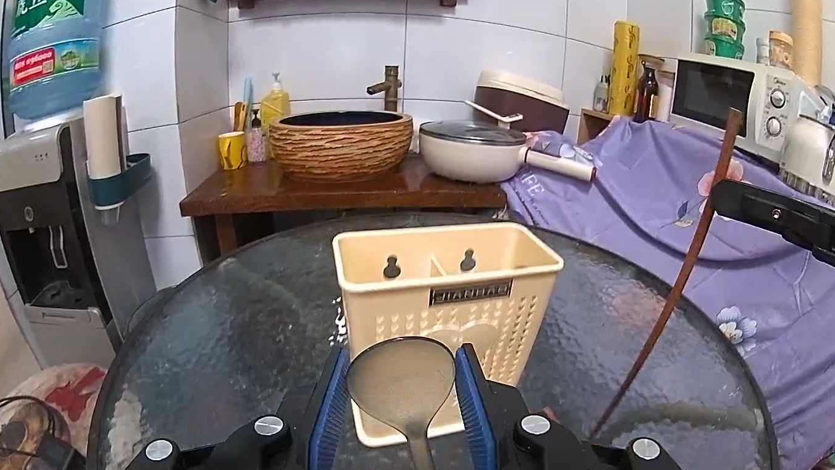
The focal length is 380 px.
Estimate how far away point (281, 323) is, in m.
0.41
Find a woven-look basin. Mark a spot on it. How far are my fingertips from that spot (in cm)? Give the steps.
Where the fingertips would meet: pixel (403, 355), depth ≈ 13.1 cm
Woven-look basin: pixel (328, 145), depth ≈ 80.9 cm
Ahead = object depth − fingertip depth = 80.9 − 13.1 = 67.8 cm
Right of the fingertips ≈ -17.0 cm
Down from the fingertips ≈ -28.7 cm
Total distance = √(ahead² + right² + down²) = √(67.8² + (-17.0)² + (-28.7)²) = 75.6 cm
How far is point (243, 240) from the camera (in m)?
0.91
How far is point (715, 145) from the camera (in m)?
0.71
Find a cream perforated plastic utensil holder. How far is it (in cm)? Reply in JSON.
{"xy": [467, 283], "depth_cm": 21.4}
